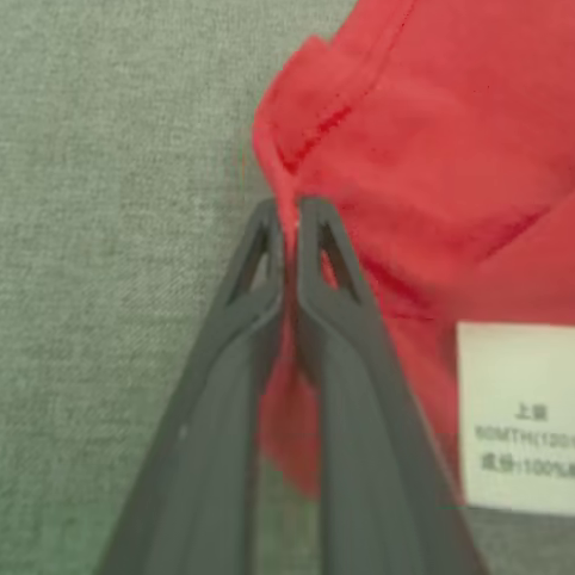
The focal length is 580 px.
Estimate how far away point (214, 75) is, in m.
0.160
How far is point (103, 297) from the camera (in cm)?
12.2
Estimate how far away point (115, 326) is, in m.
0.120
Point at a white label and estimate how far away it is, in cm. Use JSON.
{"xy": [545, 352], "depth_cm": 11.6}
